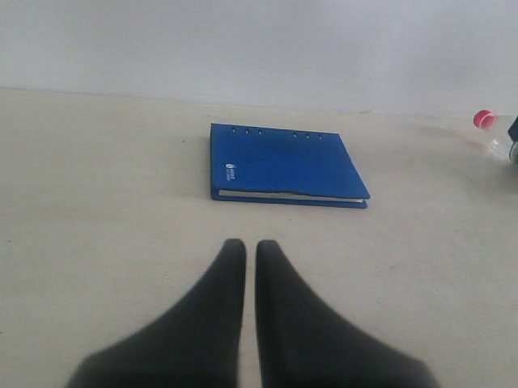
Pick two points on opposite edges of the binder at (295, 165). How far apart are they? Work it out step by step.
Actual span ≈ 19.4 cm
Edges: (210, 161), (356, 169)
Span in pixels = √((356 − 210)² + (169 − 161)²) = 146 px
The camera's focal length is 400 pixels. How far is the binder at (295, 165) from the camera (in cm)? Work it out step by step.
Depth = focal length × actual span ÷ span in pixels = 400 × 19.4 ÷ 146 = 53.2 cm
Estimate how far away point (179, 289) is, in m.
0.35
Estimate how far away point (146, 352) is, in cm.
5.8
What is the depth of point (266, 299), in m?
0.08
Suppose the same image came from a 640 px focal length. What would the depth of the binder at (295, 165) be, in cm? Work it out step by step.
Depth = focal length × actual span ÷ span in pixels = 640 × 19.4 ÷ 146 = 85.0 cm
